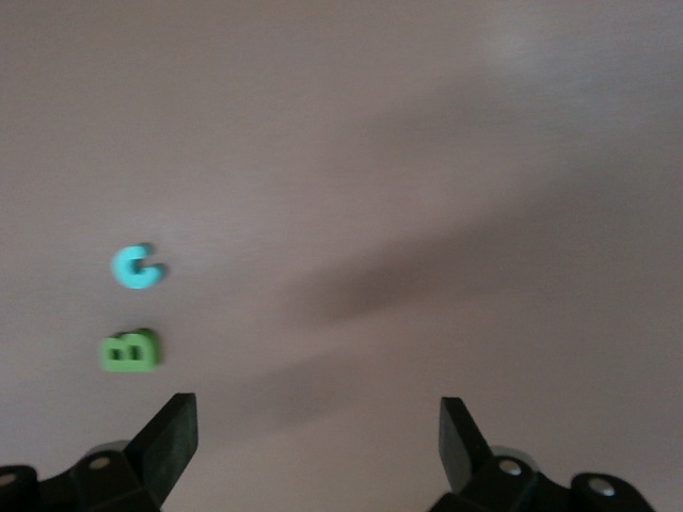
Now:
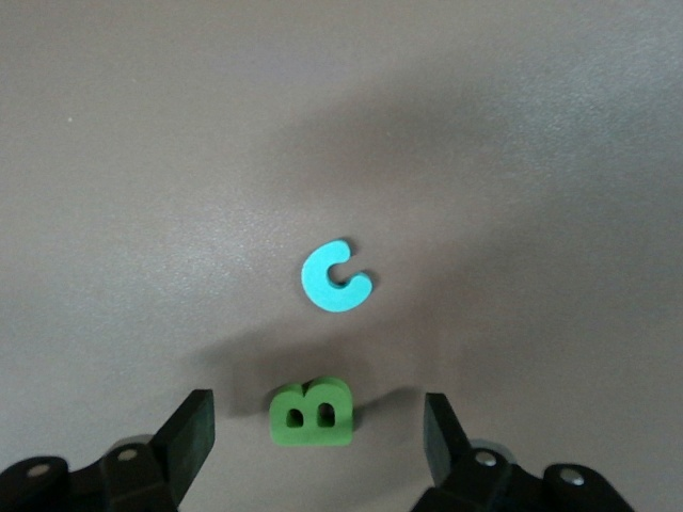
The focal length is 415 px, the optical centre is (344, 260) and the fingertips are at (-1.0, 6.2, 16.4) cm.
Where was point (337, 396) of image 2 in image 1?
[144, 341]
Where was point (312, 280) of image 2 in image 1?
[117, 269]
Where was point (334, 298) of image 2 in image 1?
[132, 280]
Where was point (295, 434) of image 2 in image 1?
[117, 364]
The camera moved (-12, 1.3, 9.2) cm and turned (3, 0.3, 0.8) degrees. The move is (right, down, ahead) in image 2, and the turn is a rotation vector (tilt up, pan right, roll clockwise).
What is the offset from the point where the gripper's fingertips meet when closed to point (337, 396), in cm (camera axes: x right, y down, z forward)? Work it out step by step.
In image 1: (144, 341)
Lens distortion: small
Corrected for the turn = (144, 341) rotated by (-3, -0.3, -0.8) degrees = (140, 367)
Shift in x = 140 - 337 = -197 px
Pixels from centre = 140 - 344 = -204 px
Depth = (focal length * move right - pixels from centre * move ahead) / shift = (415 * (-12) - (-204) * 9.2) / (-197) = (-4980 - (-1876.8)) / (-197) = -3103.2 / (-197) = 15.8 cm
Right of the camera = (x - centre x) * depth / focal length = (337 - 344) * 15.8 / 415 = -0.3 cm
Down from the camera = (y - centre y) * depth / focal length = (396 - 260) * 15.8 / 415 = 5.2 cm
From the fingertips = (right, down, depth) - fingertips = (-0.3, 5.2, 15.8) - (-1.0, 6.2, 16.4) = (0.7, -1.0, -0.6) cm
Is that point where the fingertips would close? maybe
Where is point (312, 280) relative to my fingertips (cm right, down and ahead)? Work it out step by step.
In image 1: (117, 269)
Lens distortion: small
Corrected for the turn = (117, 269) rotated by (-3, -0.3, -0.8) degrees = (114, 294)
Shift in x = 114 - 312 = -198 px
Pixels from centre = 114 - 344 = -230 px
Depth = (focal length * move right - pixels from centre * move ahead) / shift = (415 * (-12) - (-230) * 9.2) / (-198) = (-4980 - (-2116)) / (-198) = -2864 / (-198) = 14.5 cm
Right of the camera = (x - centre x) * depth / focal length = (312 - 344) * 14.5 / 415 = -1.1 cm
Down from the camera = (y - centre y) * depth / focal length = (280 - 260) * 14.5 / 415 = 0.7 cm
From the fingertips = (right, down, depth) - fingertips = (-1.1, 0.7, 14.5) - (-1.0, 6.2, 16.4) = (-0.1, -5.5, -1.9) cm
Is that point where the fingertips would close? no
